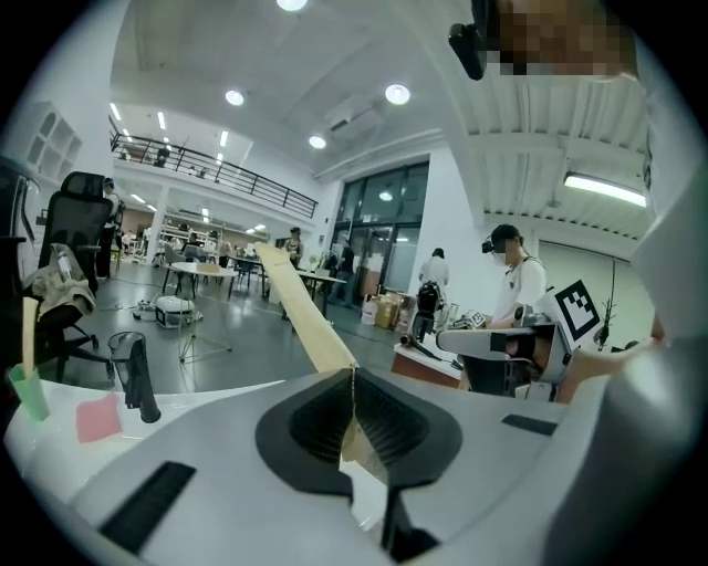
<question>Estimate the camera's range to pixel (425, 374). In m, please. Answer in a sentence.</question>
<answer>Pixel (425, 374) sits 0.84 m from the camera.</answer>
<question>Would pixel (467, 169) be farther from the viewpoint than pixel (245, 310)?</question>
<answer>No.</answer>
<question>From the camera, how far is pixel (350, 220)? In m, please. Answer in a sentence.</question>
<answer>Pixel (350, 220) appears at a camera distance of 5.56 m.</answer>
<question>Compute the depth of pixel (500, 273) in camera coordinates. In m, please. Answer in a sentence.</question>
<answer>Pixel (500, 273) has a depth from the camera of 2.51 m.</answer>
